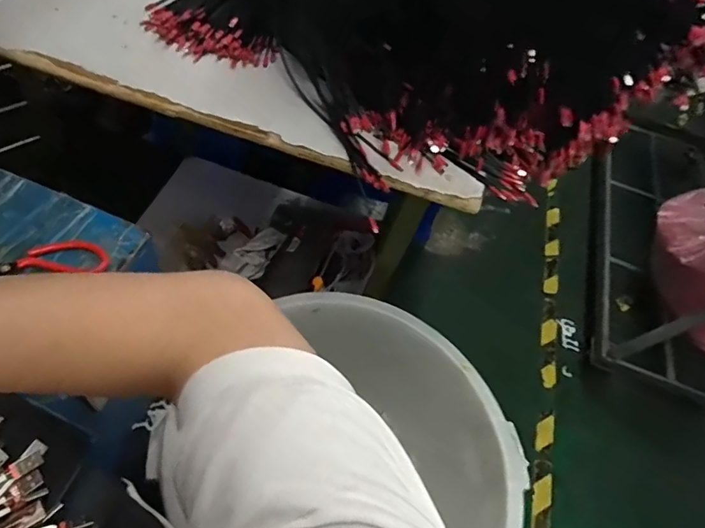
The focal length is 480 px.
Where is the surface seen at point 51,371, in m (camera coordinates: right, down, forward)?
(-0.153, 0.055, 0.225)

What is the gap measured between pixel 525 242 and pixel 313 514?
1712mm

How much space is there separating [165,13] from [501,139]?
552 mm

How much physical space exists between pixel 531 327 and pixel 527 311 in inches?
2.13

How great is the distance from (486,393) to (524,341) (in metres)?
0.82

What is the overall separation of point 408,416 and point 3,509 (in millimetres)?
626

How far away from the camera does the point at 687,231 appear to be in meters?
1.47

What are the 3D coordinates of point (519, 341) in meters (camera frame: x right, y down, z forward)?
(0.490, 0.234, 1.579)

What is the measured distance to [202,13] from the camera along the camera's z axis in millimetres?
754

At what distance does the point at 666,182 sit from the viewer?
7.050 feet

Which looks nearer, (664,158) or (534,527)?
(534,527)

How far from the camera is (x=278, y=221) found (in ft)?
4.57

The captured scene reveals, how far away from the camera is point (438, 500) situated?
0.79 m

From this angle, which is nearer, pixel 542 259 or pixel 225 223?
pixel 225 223

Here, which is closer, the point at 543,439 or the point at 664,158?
the point at 543,439

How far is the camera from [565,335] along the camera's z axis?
1.61 m

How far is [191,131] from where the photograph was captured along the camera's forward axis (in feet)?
5.03

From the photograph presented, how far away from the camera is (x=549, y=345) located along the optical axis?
5.217ft

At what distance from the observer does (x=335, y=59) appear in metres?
0.66

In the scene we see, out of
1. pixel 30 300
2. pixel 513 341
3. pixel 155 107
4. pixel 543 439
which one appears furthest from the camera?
pixel 513 341

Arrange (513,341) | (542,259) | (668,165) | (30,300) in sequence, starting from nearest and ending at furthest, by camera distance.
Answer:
(30,300), (513,341), (542,259), (668,165)

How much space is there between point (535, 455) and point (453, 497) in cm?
70.7

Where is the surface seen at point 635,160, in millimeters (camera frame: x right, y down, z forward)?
(1132, -430, 2212)
